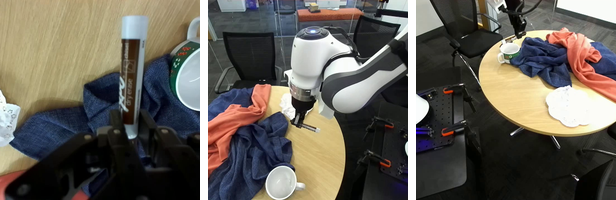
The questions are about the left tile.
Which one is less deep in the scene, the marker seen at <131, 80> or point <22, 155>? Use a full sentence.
Of the marker seen at <131, 80> and point <22, 155>, the one in front from the camera's view is the marker seen at <131, 80>.
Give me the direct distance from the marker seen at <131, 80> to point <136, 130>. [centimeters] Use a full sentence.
The distance separating the marker seen at <131, 80> and point <136, 130> is roughly 3.8 centimeters.
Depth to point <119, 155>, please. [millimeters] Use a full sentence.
The estimated depth of point <119, 155> from the camera is 98 millimeters.
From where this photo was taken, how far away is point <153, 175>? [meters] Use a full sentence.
Seen from the camera, point <153, 175> lies at a depth of 0.093 meters.
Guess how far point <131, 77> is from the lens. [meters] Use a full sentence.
The camera sees point <131, 77> at a depth of 0.153 meters.
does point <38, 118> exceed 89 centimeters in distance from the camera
No.
